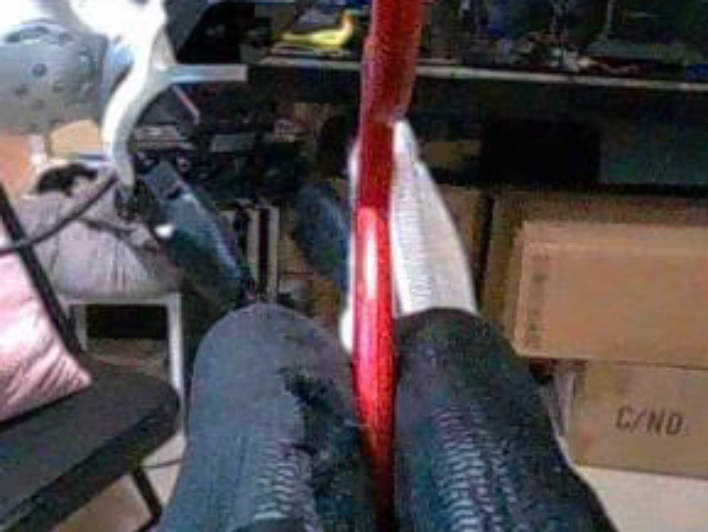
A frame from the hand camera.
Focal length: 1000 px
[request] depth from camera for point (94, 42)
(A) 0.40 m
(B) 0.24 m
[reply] A
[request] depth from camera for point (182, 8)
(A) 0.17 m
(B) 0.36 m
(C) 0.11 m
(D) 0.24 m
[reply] B
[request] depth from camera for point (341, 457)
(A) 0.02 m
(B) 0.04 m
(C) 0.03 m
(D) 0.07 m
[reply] D
